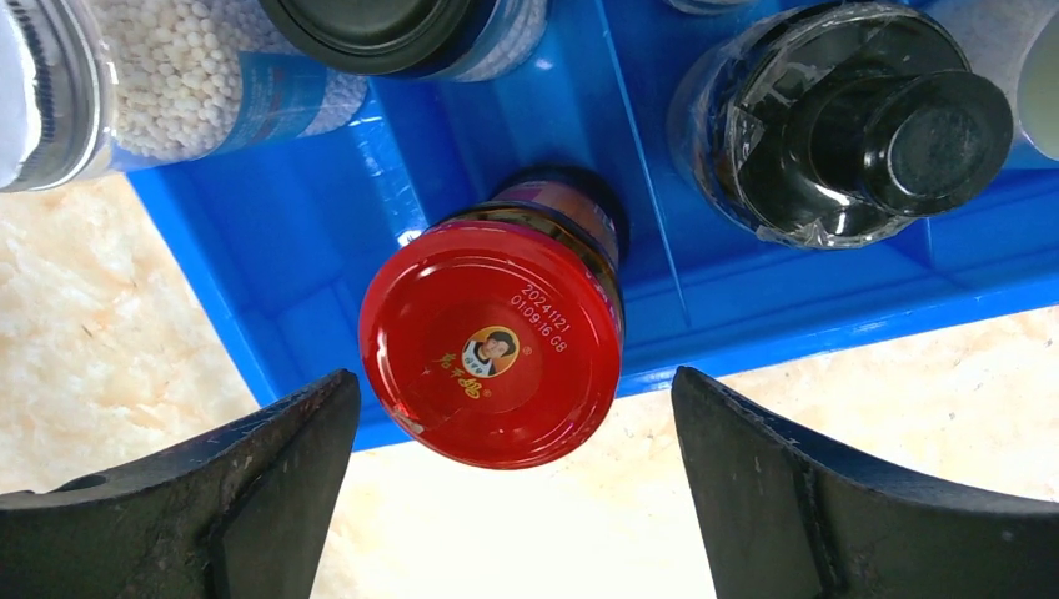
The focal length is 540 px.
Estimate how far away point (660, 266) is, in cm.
25.5
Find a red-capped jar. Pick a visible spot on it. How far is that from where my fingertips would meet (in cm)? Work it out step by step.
Where the fingertips would meet: at (515, 377), depth ~ 14.9 cm
Red-capped jar: at (495, 317), depth ~ 12.5 cm
Forward = object depth - fingertip depth = 12.5 - 14.9 = -2.4 cm
Right of the fingertips ~ -0.4 cm
Down from the fingertips ~ -1.7 cm
Distance = sqrt(forward**2 + right**2 + down**2) = sqrt((-2.4)**2 + (-0.4)**2 + (-1.7)**2) = 3.0 cm
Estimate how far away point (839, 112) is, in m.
0.11
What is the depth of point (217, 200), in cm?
21.4
